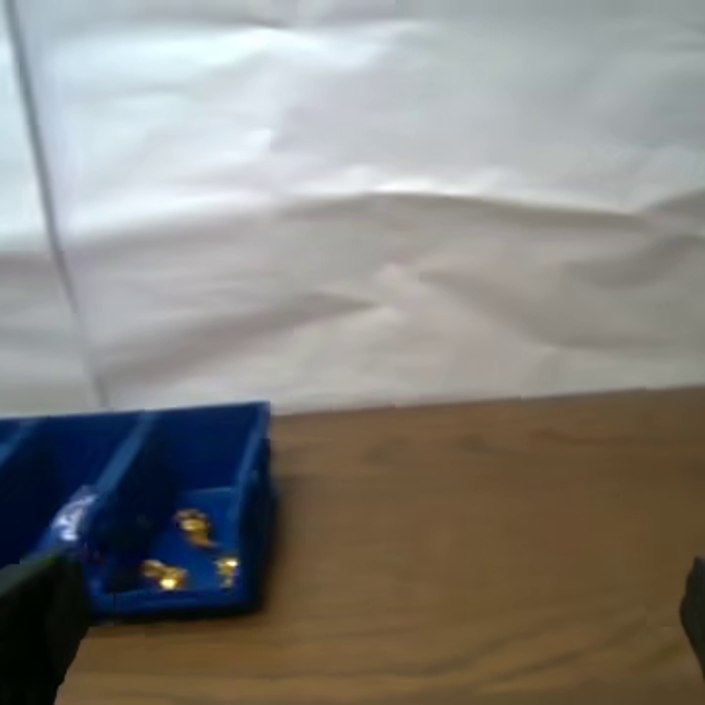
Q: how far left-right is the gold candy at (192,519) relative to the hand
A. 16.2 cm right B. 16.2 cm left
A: B.
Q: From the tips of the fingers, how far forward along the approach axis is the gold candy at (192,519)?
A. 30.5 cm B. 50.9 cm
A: A.
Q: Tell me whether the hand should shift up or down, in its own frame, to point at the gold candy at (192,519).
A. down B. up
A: A.
